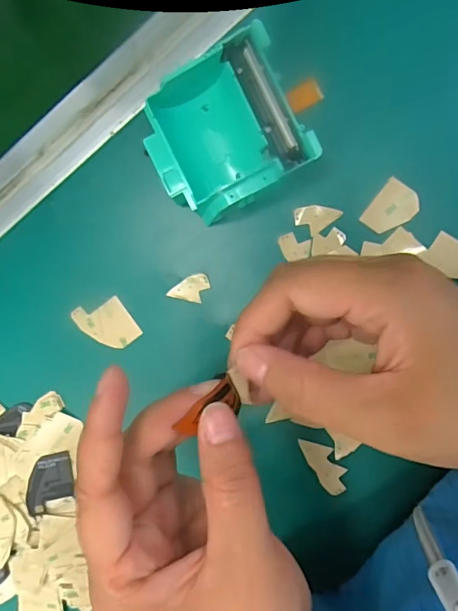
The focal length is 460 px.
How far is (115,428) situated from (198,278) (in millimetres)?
128

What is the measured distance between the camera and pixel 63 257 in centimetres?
30.7

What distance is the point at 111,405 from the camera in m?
0.17

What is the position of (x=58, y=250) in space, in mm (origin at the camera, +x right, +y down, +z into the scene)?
(-112, -36, 305)

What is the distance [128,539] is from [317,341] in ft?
0.38

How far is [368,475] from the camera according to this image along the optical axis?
27.5 cm

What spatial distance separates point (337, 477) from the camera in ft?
0.91

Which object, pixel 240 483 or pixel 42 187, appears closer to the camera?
pixel 240 483

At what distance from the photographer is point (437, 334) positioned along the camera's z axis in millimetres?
152

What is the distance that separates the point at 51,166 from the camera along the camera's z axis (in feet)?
0.95

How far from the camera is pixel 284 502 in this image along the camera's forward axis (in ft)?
0.92

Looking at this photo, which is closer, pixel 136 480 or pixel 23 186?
pixel 136 480

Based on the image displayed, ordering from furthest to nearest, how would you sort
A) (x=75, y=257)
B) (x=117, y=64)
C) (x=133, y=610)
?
(x=75, y=257) > (x=117, y=64) > (x=133, y=610)

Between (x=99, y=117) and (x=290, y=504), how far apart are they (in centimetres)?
26.0

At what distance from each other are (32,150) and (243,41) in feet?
0.48

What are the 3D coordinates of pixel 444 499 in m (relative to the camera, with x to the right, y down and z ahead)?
(0.103, 0.092, 0.222)

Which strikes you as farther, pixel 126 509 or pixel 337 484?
pixel 337 484

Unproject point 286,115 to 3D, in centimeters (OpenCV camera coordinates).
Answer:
(2.9, -9.5, 23.4)

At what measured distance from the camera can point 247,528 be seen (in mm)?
167

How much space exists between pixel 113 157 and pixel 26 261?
0.09 metres

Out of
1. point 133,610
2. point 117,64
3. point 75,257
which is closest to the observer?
point 133,610

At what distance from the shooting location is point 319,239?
0.879 feet

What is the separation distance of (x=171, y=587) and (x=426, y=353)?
4.95 inches
